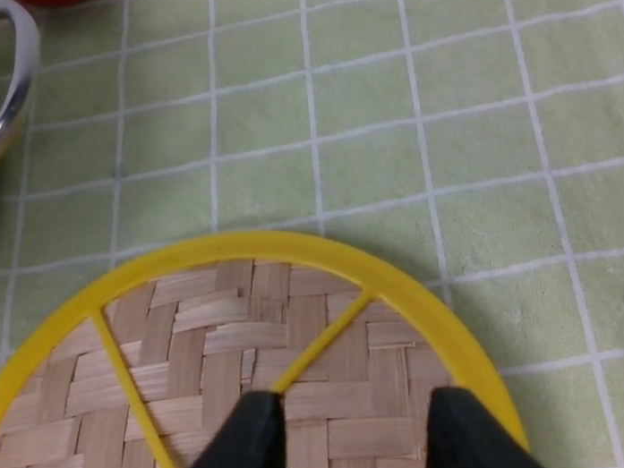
- How far into the scene is point [608, 164], counting from the camera?
(a) 33.3 cm (b) 96.6 cm (c) 56.7 cm
- a
- nearer the camera? point [600, 170] or point [500, 416]
(a) point [500, 416] (b) point [600, 170]
- a
- Which of point [595, 370] and point [244, 214] is at the front, depth-wise?
(a) point [595, 370] (b) point [244, 214]
- a
